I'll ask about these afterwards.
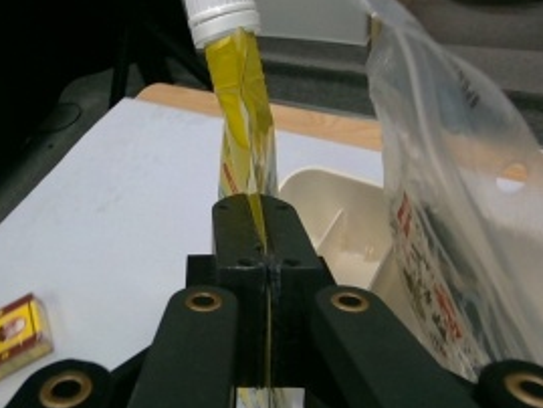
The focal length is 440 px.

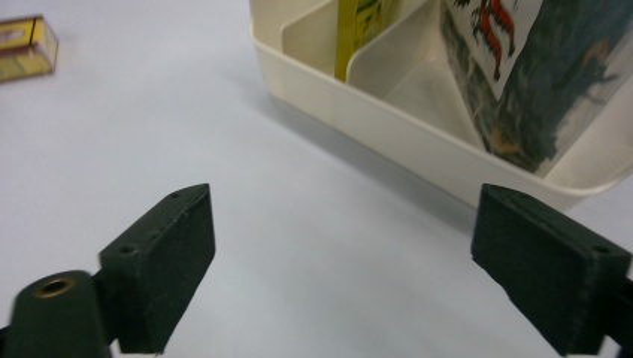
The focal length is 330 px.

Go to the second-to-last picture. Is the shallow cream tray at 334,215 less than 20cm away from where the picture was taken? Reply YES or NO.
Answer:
NO
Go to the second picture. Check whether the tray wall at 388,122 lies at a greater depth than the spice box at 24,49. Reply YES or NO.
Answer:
NO
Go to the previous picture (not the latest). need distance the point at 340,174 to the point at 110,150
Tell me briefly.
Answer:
33.7cm or so.
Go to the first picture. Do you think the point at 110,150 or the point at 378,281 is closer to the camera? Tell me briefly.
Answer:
Looks like the point at 378,281.
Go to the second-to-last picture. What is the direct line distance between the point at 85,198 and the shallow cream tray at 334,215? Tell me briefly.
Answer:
They're about 30.3cm apart.
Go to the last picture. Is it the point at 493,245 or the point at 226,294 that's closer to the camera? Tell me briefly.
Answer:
Looks like the point at 493,245.
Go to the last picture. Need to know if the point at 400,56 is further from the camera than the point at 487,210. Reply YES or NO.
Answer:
YES
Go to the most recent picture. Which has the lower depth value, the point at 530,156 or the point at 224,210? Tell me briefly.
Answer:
The point at 530,156, by the look of it.
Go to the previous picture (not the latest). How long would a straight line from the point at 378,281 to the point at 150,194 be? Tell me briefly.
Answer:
Roughly 27.8cm.
